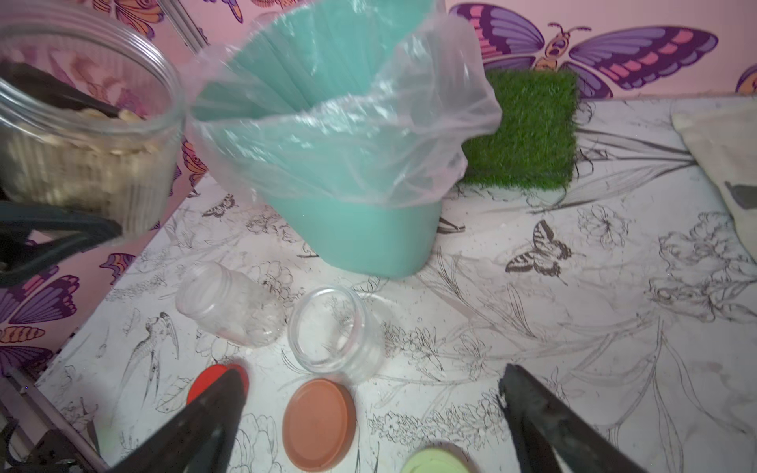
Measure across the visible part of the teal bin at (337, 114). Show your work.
Real size ~ 26.9 cm
Edge pixels: (242, 45), (459, 178)
Size in the image = sqrt((459 - 242)**2 + (178 - 45)**2) = 255 px
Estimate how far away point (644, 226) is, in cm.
32.6
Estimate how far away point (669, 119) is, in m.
0.39
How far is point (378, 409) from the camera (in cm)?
30.2
